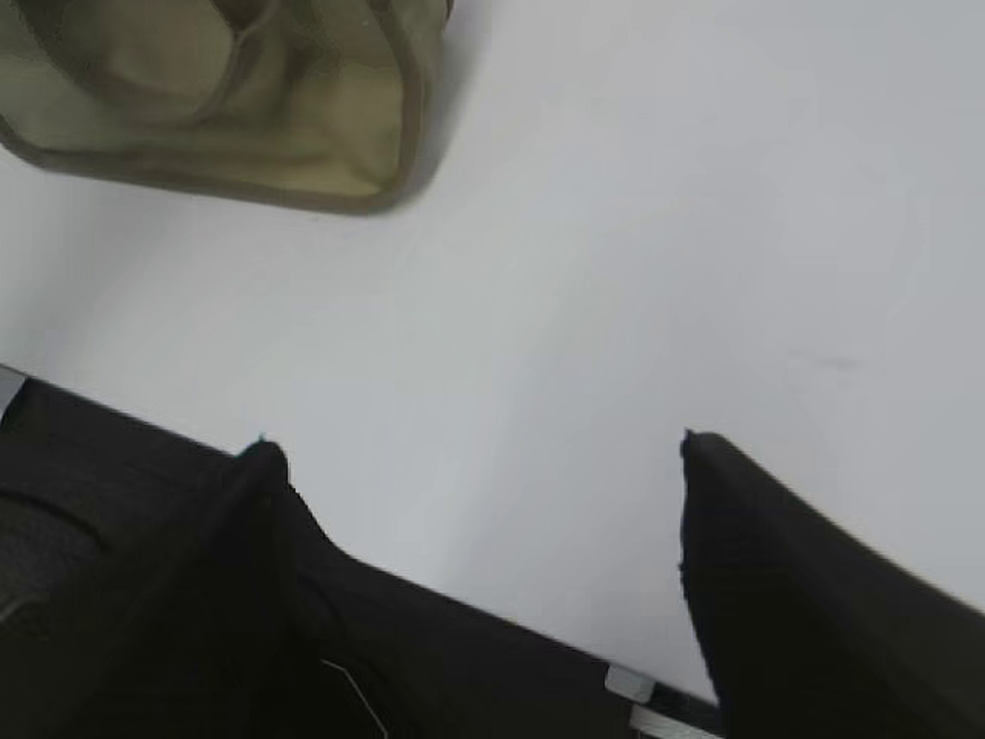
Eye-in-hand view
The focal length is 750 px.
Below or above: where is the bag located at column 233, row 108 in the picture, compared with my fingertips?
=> above
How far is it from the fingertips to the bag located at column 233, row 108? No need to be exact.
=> roughly 13 in
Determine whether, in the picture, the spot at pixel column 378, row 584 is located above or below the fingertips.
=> below
